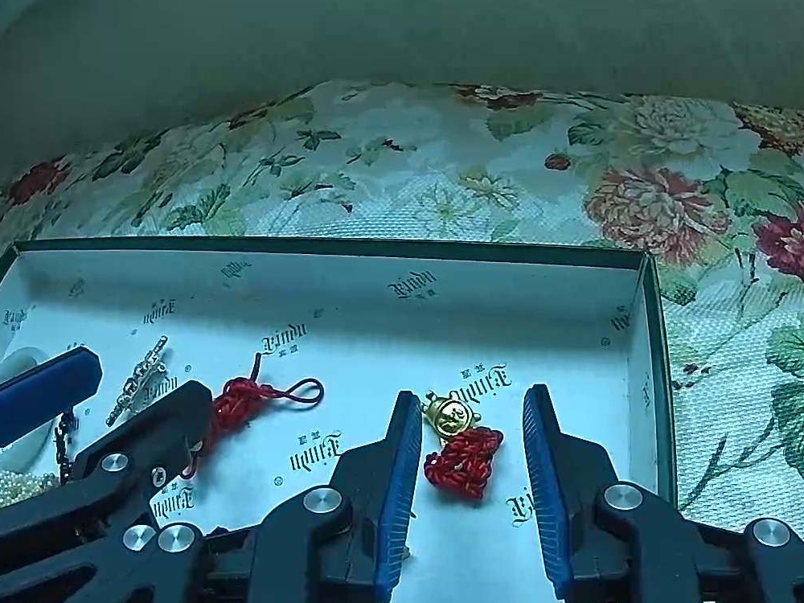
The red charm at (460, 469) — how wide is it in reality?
~1.6 centimeters

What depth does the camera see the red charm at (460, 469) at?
~13.7 centimeters

